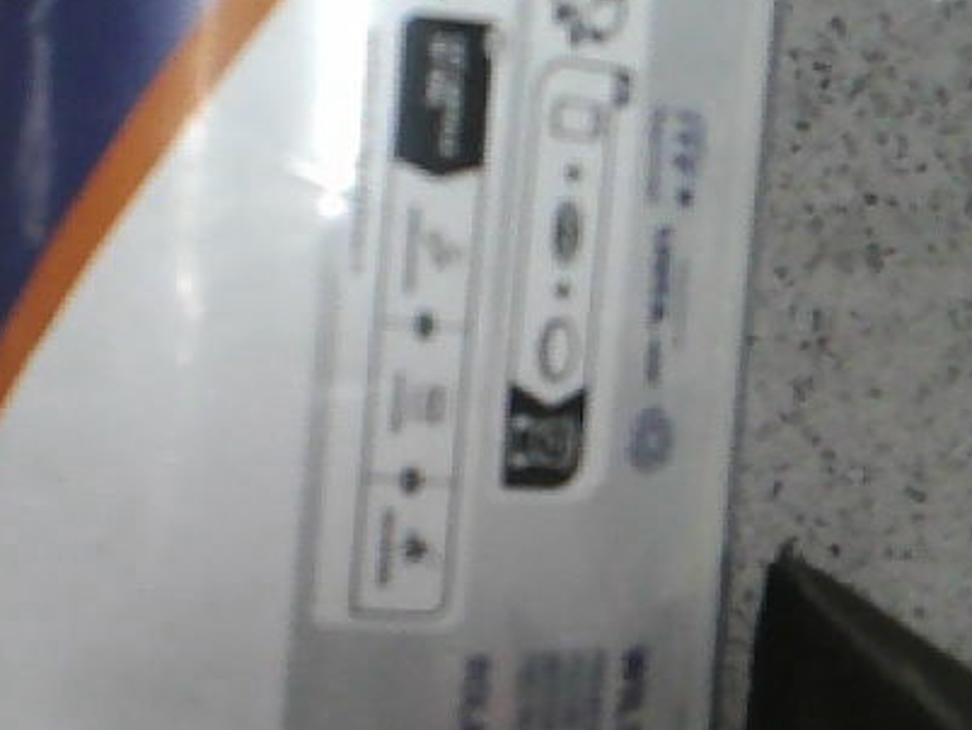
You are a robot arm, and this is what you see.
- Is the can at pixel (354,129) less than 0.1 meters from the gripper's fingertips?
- yes
